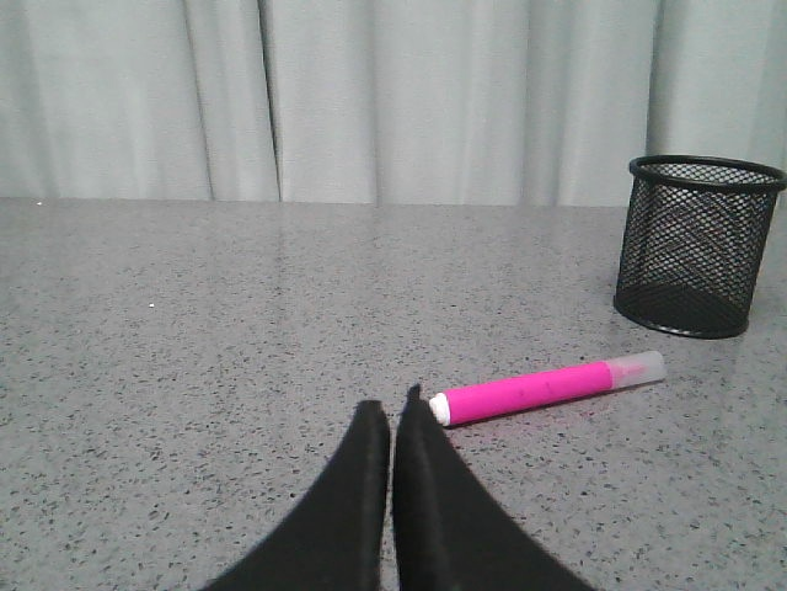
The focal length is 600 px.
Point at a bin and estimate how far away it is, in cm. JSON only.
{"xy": [701, 246], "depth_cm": 35.4}
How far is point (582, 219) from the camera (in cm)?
61.2
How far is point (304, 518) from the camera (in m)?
0.074
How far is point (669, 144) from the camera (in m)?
0.662
